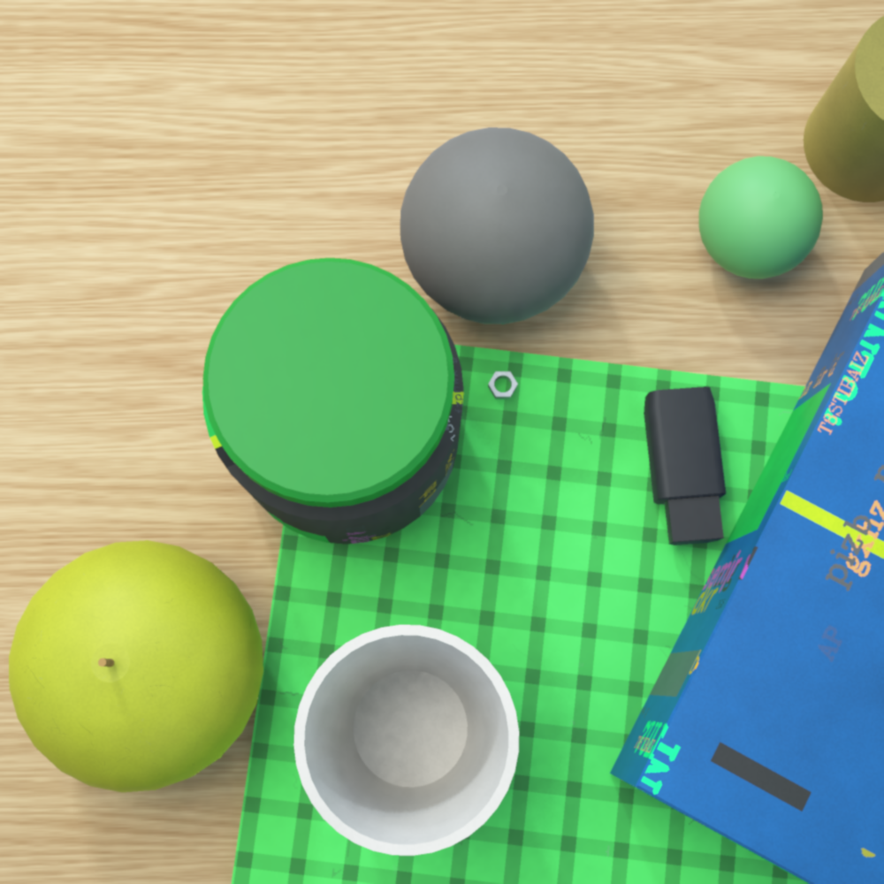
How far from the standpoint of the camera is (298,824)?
17.86 inches

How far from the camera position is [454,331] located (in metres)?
0.490

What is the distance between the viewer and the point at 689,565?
0.472 metres

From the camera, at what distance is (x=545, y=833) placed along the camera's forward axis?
454 millimetres

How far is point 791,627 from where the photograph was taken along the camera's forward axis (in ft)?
1.343

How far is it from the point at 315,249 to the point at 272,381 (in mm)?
124

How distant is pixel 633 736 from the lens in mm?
449

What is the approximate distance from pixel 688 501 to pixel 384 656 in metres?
0.128

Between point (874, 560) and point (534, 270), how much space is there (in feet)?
0.488

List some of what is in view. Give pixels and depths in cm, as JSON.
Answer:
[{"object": "nut", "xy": [506, 377], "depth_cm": 48.1}, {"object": "jar", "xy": [334, 399], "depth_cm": 38.5}]

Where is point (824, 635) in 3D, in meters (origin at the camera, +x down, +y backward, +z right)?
(0.063, -0.409, 0.124)

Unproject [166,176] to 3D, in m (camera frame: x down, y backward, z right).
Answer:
(-0.105, -0.501, -0.109)

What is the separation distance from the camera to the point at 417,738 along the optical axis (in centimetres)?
45.6

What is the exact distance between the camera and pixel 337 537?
1.457ft

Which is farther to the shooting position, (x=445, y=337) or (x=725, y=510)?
(x=725, y=510)

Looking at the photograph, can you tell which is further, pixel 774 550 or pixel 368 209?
pixel 368 209

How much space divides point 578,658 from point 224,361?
0.575 feet

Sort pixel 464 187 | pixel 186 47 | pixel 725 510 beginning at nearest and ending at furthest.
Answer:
pixel 464 187 → pixel 725 510 → pixel 186 47
